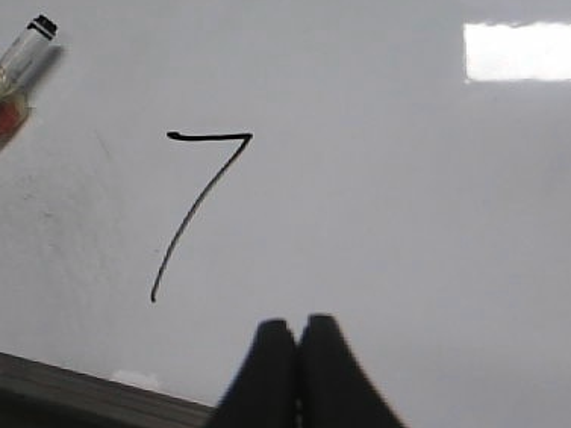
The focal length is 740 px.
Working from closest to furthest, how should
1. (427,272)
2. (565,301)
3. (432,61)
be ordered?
(565,301) < (427,272) < (432,61)

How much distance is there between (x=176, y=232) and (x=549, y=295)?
0.189 meters

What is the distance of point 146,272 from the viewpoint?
0.397 meters

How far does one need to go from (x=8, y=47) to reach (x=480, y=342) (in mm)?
347

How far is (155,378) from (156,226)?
0.080 metres

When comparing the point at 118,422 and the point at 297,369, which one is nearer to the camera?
the point at 297,369

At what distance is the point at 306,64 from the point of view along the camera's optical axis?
39.9 cm

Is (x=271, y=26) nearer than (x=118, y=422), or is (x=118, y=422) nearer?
(x=118, y=422)

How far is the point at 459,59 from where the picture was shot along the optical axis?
36.8 centimetres

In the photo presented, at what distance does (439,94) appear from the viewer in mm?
366

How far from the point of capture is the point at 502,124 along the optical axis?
35.1 cm

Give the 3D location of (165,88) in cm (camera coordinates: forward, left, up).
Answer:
(42.8, 6.9, 7.3)

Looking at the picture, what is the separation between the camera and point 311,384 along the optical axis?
3.58 inches

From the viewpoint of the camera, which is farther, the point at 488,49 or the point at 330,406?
the point at 488,49

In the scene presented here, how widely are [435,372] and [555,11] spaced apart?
18.3cm

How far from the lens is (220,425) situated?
83mm

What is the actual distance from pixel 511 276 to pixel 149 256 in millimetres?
186

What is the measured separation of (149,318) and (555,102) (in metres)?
0.228

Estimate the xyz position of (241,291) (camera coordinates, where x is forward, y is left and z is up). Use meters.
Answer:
(0.375, 0.022, -0.039)

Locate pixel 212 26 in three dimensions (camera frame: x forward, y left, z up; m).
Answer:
(0.429, 0.043, 0.110)

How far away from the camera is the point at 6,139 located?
0.458 metres

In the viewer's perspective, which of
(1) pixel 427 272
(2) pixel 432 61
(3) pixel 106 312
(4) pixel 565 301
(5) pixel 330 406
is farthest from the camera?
(3) pixel 106 312

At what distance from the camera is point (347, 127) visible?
1.244 feet
